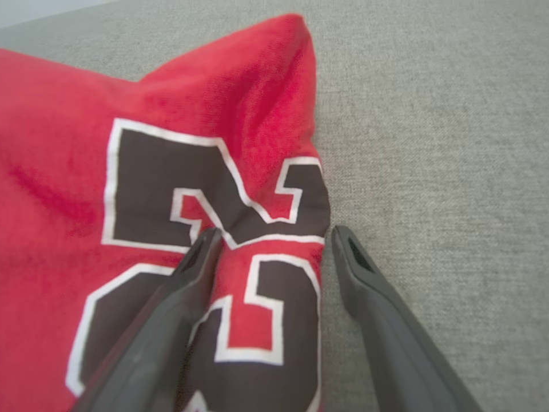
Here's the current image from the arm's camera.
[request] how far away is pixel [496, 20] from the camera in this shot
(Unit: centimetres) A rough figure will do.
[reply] 15
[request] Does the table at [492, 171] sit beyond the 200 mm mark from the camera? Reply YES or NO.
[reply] NO.
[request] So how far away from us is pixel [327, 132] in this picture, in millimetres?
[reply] 125
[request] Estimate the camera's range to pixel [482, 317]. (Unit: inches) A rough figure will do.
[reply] 3
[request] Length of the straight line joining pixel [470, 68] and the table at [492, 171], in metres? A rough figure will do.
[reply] 0.06
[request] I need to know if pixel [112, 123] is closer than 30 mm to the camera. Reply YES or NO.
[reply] NO.
